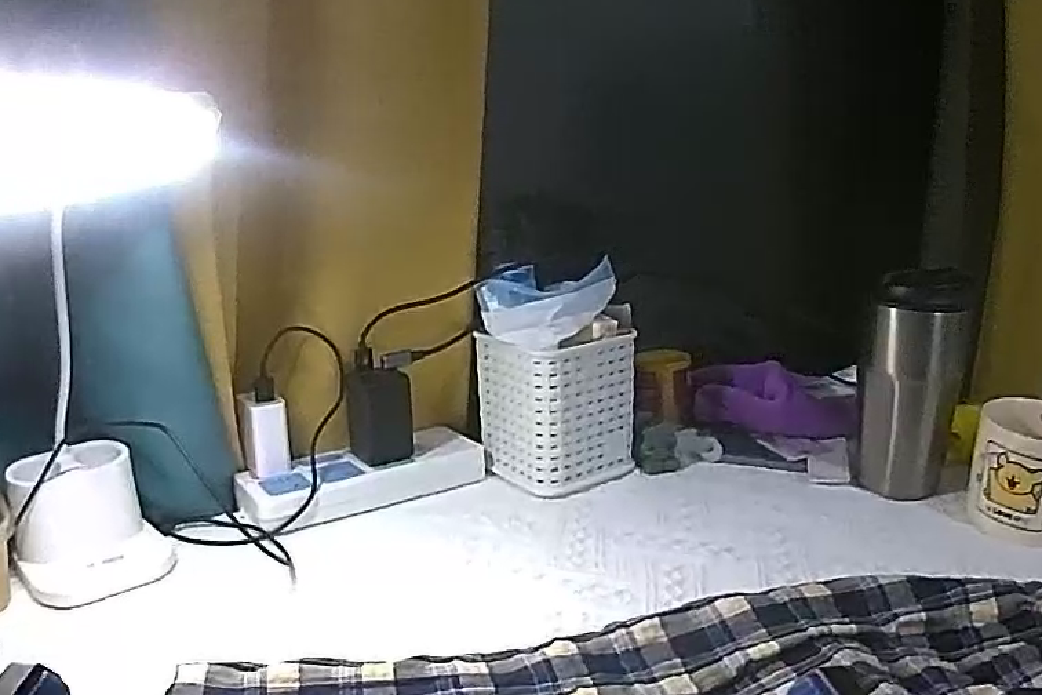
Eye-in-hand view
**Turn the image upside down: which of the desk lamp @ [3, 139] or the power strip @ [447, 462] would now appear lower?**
The desk lamp

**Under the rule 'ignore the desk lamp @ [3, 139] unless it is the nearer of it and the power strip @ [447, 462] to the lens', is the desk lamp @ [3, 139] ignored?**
No

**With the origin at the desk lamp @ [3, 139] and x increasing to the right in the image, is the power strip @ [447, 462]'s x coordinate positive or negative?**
Positive

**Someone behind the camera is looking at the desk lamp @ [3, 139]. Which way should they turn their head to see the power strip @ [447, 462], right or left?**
Right

